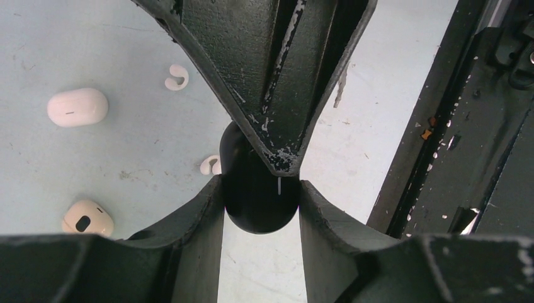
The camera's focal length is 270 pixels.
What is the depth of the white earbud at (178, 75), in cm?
28.0
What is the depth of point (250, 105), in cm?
9.9
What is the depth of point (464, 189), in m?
0.26
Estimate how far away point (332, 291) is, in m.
0.08
